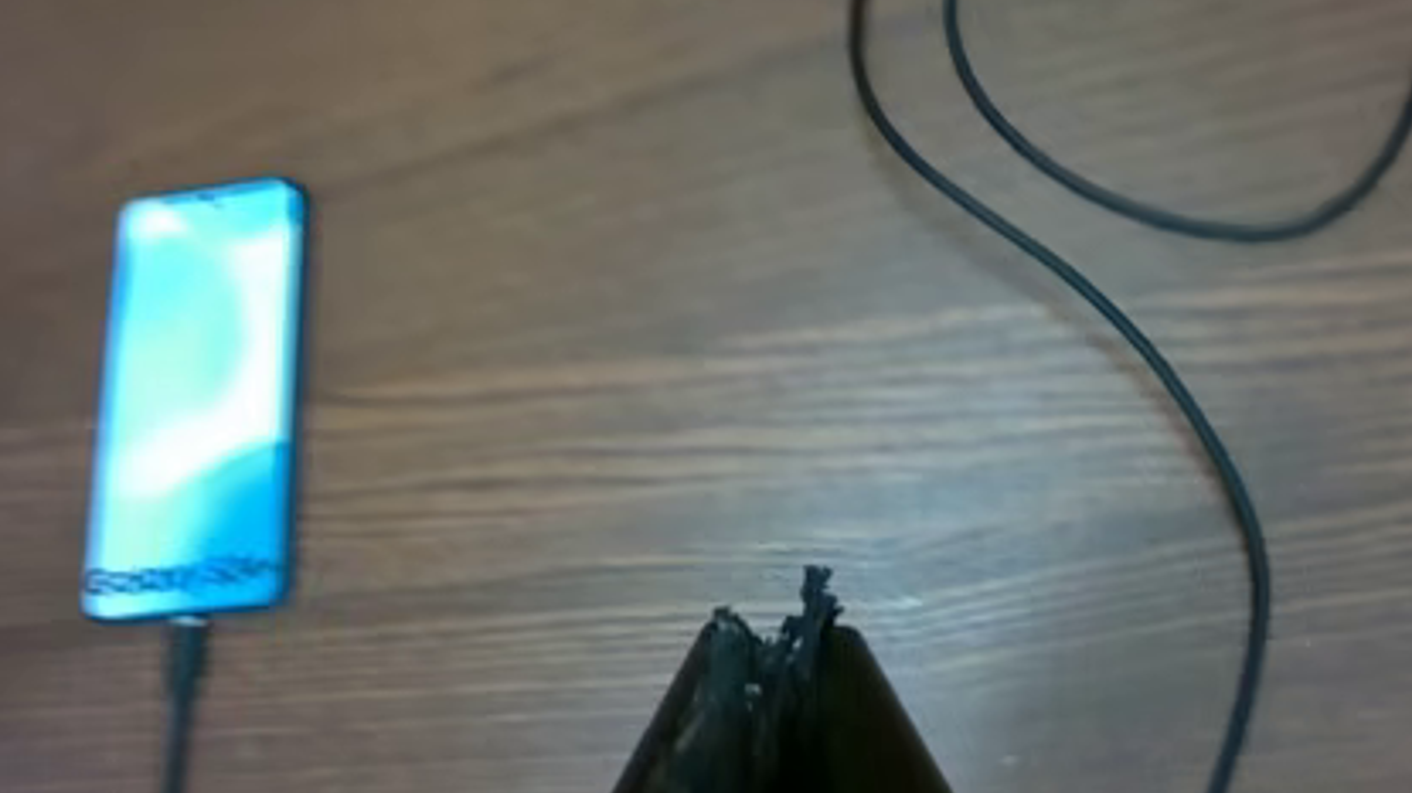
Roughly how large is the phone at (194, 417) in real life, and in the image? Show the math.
Real size ≈ 15.8 cm
Edge pixels: (184, 615), (207, 187)
Size in pixels = √((207 − 184)² + (615 − 187)²) = 429 px
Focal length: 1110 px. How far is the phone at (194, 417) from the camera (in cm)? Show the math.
Depth = focal length × real size / size in pixels = 1110 × 15.8 / 429 = 40.9 cm
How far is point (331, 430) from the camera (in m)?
0.395
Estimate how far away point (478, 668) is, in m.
0.363
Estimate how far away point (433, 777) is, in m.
0.355
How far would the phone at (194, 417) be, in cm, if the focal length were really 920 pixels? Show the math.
Depth = focal length × real size / size in pixels = 920 × 15.8 / 429 = 33.9 cm
